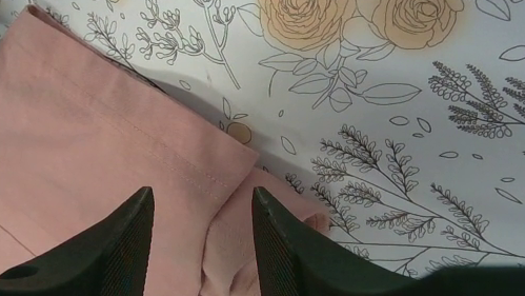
(1) Work out how far the gripper fingertips are from the pink cloth near column 52, row 135.
Solution: Approximately 114 mm.
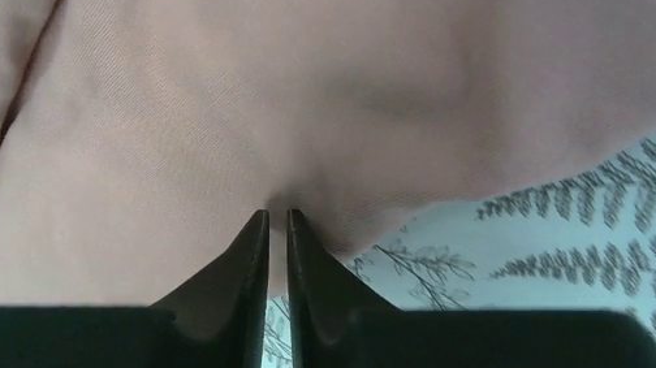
(2) Work out how far the gripper fingertips are from the pink cloth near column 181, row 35.
Solution: Approximately 58 mm.
